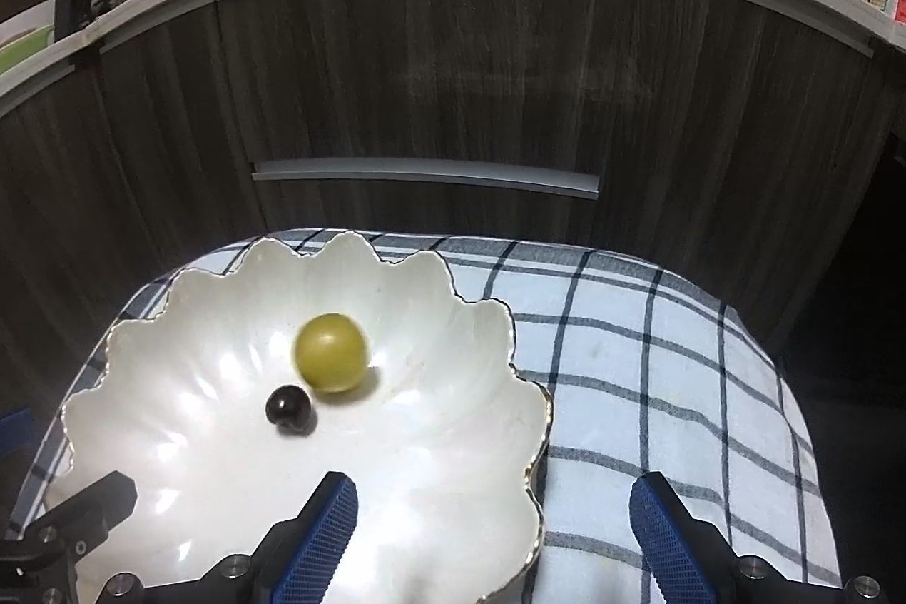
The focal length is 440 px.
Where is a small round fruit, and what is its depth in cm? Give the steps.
Pixel: (330, 351)
Opposite edges: (323, 315), (338, 392)
Apparent span = √((338 − 323)² + (392 − 315)²) = 78 px
Actual span ≈ 4.6 cm
Distance = focal length × actual span / apparent span = 440 × 4.6 / 78 = 25.9 cm
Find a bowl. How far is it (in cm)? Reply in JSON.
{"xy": [441, 435], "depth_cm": 24.8}
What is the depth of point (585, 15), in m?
0.413
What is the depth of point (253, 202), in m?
0.697
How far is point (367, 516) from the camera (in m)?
0.219
